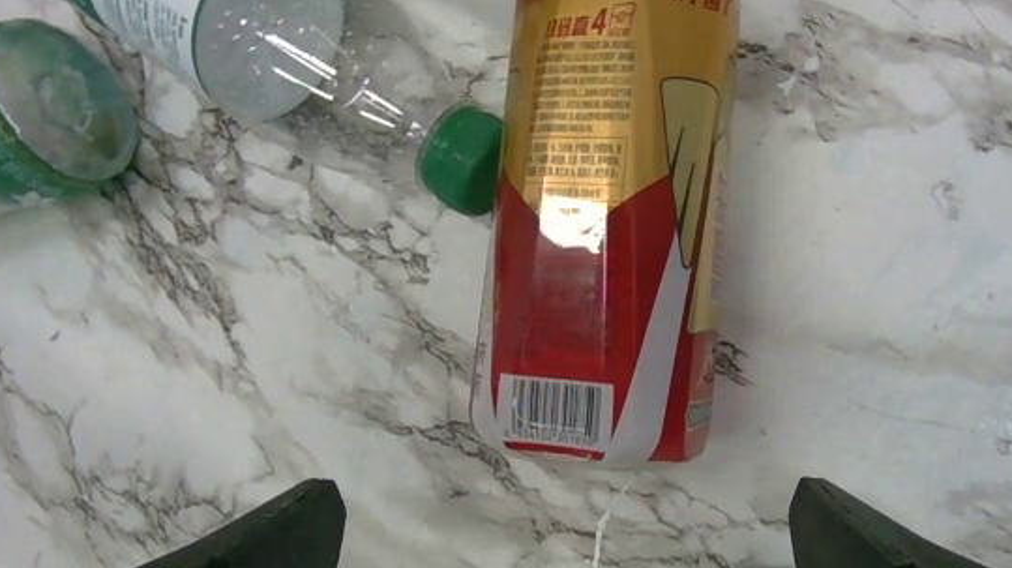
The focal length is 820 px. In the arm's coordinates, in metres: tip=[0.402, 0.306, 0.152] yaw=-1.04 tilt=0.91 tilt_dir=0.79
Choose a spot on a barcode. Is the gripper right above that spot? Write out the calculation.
Barcode: at (561, 411)
Going straight down, the gripper lands at: (654, 460)
Error right in the image ≈ -0.025 m
Error up in the image ≈ 0.013 m
Image right, in the arm's axes = (cos(yaw), sin(yaw)) = (cos(-1.04), sin(-1.04)) = (0.506, -0.862)
Image up, in the arm's axes = (-sin(yaw), cos(yaw)) = (0.862, 0.506)
Move = error right × image right + error up × image up = -0.025 × (0.506, -0.862) + 0.013 × (0.862, 0.506) = (-0.001, 0.028) m
Goal = tip + move = (0.402, 0.306) + (-0.001, 0.028) = (0.401, 0.334) m
Distance to move = √((-0.001)² + 0.028²) = 0.028 m
Lined up (within 0.02 m)? 0.028 ≥ 0.02, so no
